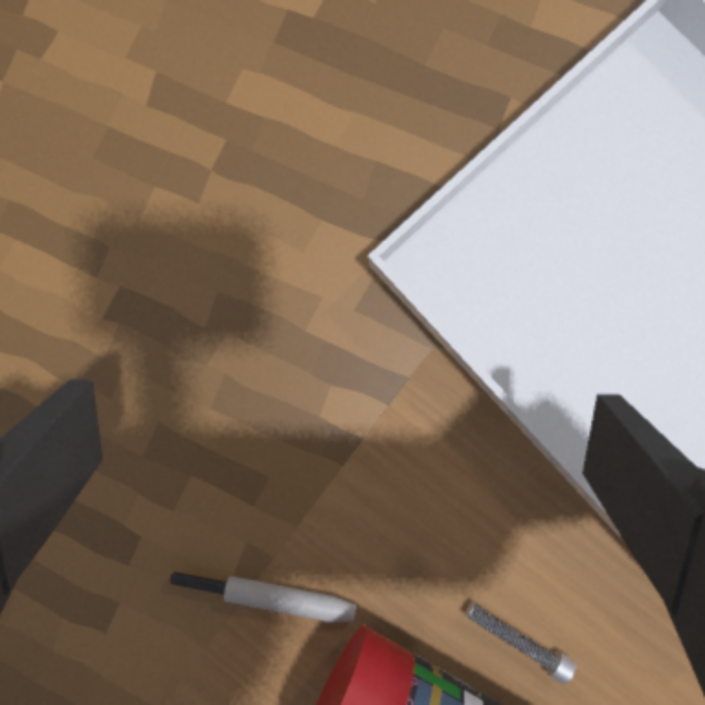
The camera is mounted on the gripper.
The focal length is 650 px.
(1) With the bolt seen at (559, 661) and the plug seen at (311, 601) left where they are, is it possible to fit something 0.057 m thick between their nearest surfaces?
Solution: No
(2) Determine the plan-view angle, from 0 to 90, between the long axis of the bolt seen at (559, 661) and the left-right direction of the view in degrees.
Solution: 31
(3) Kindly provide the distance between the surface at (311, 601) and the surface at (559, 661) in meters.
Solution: 0.074
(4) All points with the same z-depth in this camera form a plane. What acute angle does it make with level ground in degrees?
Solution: 4
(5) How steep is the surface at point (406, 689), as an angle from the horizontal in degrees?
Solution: 59
